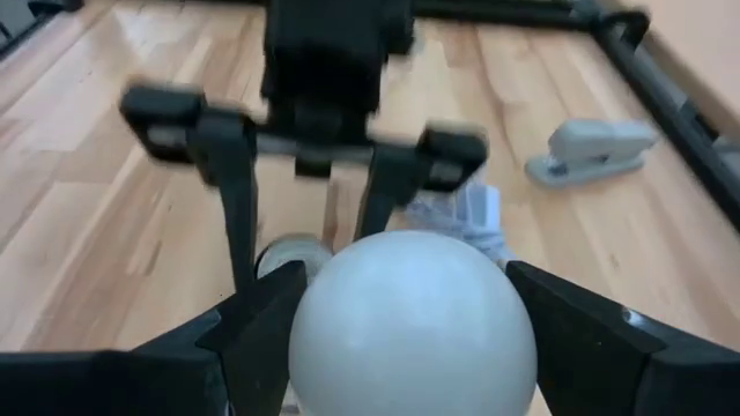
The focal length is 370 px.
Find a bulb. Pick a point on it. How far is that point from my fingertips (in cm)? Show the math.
Where the fingertips would meet: pixel (406, 271), depth ≈ 10.9 cm
Bulb: pixel (412, 336), depth ≈ 7.5 cm
Ahead = object depth − fingertip depth = 7.5 − 10.9 = -3.4 cm
Right of the fingertips ≈ -0.2 cm
Down from the fingertips ≈ 0.7 cm
Distance = √(ahead² + right² + down²) = √((-3.4)² + (-0.2)² + 0.7²) = 3.5 cm
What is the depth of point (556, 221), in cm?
30.4
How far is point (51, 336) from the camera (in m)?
0.222
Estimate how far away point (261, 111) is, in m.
0.370
